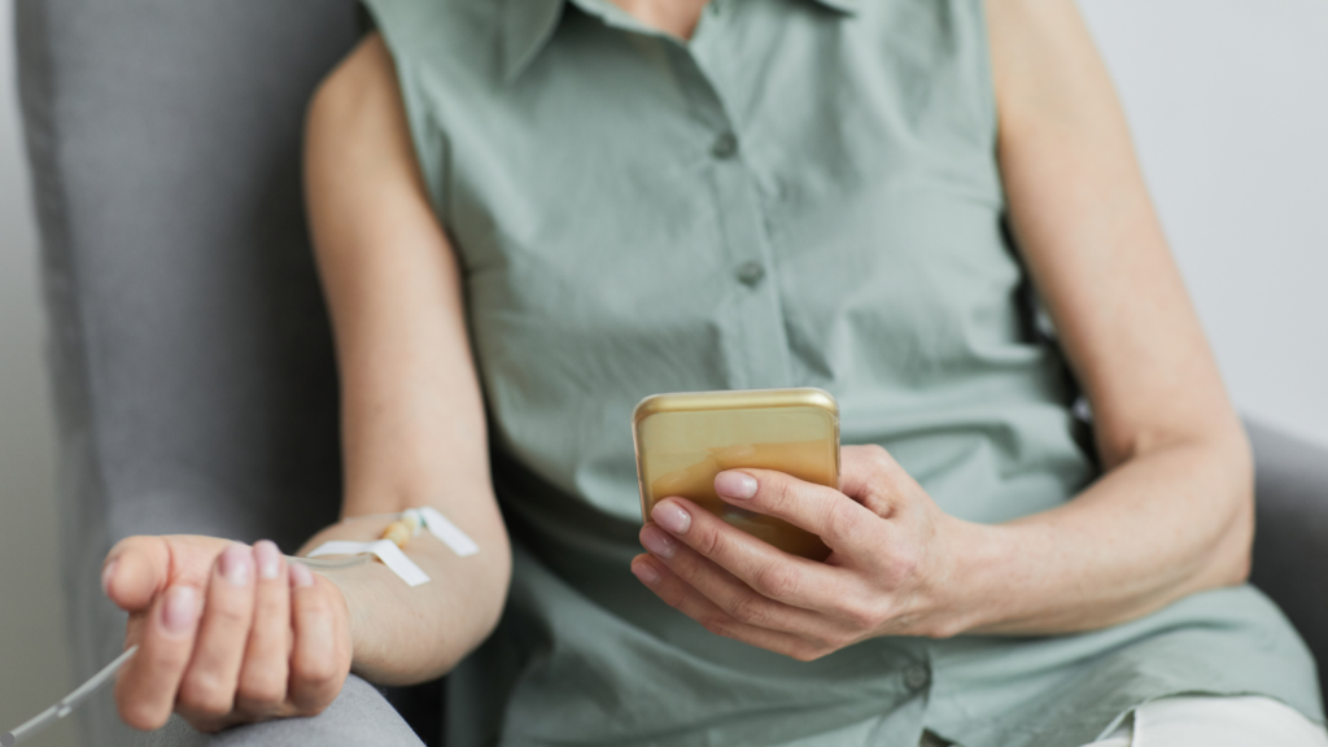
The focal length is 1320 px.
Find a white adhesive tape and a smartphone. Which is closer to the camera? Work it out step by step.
White adhesive tape: pixel (383, 554), depth ≈ 53.8 cm
Smartphone: pixel (735, 442), depth ≈ 45.1 cm
Compare the depths: 45.1 < 53.8
Closer to the camera: smartphone
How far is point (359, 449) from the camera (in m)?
0.630
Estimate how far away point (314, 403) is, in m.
0.758
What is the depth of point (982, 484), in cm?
63.9
